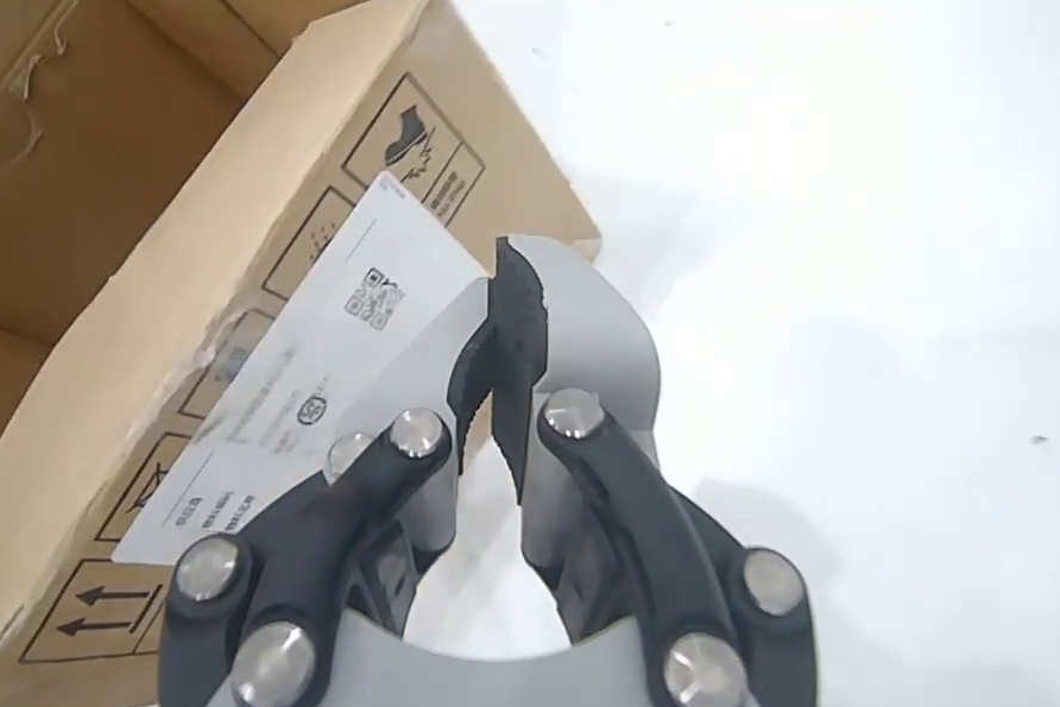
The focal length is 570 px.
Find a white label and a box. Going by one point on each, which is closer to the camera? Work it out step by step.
White label: at (395, 266), depth ≈ 18.4 cm
Box: at (73, 180), depth ≈ 35.7 cm
Depths: 18.4 < 35.7
Closer: white label
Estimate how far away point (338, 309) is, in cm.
17.3
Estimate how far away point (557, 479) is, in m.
0.08
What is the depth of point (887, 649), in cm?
17.4
